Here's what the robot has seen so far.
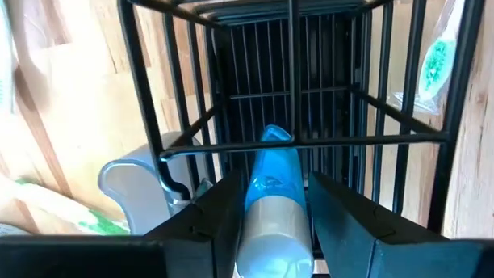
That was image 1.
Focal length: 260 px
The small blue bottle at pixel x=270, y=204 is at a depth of 0.079 meters.
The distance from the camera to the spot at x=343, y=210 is 0.073 meters.
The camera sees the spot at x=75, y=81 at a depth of 0.173 meters.
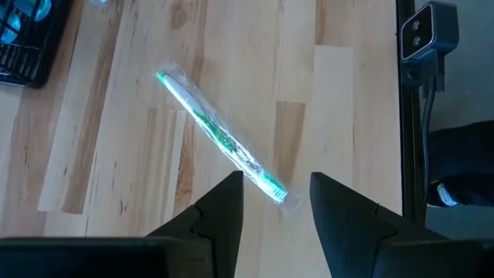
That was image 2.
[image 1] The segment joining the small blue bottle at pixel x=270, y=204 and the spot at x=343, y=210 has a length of 0.021 meters.
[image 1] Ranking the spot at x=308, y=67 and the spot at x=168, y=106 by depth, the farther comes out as the spot at x=168, y=106.
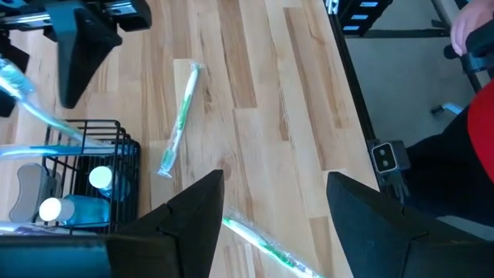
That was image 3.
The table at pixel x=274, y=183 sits 0.403 meters from the camera.
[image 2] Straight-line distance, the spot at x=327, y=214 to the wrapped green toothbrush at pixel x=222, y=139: 0.185 meters.
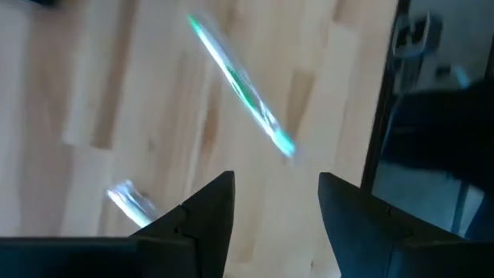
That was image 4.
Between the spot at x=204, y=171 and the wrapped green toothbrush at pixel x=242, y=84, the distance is 0.108 meters.
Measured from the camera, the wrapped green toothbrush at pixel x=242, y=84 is 0.297 meters away.
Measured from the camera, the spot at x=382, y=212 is 0.069 meters away.
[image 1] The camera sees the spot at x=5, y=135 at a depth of 0.193 meters.
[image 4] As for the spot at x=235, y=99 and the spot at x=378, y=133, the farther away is the spot at x=378, y=133.
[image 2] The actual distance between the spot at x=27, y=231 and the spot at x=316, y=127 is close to 0.300 meters.
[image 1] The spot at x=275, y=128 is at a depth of 0.142 meters.
